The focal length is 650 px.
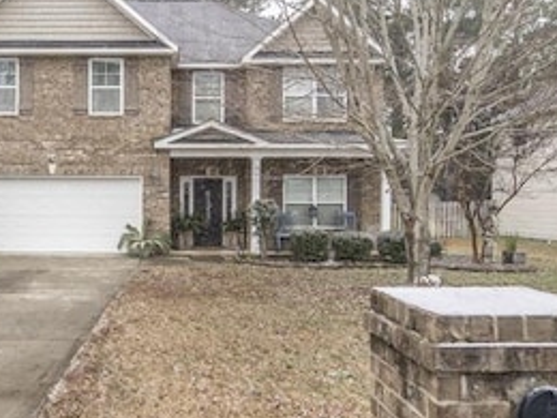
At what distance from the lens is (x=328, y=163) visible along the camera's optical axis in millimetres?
16170

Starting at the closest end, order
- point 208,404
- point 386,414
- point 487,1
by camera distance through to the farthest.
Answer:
point 386,414 < point 208,404 < point 487,1

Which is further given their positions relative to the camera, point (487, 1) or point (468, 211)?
point (468, 211)

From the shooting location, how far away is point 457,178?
15243mm

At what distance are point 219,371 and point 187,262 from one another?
8634 mm

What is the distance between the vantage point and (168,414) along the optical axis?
14.2 feet

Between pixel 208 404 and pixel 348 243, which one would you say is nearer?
pixel 208 404

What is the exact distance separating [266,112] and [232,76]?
131cm

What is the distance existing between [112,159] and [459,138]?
373 inches

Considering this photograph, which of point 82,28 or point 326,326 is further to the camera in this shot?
point 82,28

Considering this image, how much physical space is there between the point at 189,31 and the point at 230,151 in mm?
4768

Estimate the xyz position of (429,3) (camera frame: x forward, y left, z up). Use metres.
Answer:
(7.07, -1.51, 2.14)

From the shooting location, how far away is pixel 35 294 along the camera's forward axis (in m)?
9.06

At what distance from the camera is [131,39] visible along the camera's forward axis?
1511 centimetres

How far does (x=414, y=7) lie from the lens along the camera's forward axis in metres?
7.32

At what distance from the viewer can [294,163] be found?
16239 mm

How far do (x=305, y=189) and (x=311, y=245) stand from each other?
2.32m

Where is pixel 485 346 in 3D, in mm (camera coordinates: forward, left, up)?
(1897, -548, -374)

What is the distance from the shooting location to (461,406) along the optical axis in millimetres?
1893

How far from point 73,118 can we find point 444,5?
10.2 m

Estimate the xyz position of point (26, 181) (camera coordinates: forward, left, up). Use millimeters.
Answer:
(14851, 6075, 672)

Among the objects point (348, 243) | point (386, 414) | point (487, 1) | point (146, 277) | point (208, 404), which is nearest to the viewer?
point (386, 414)

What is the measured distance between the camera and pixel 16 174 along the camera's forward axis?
14667 mm
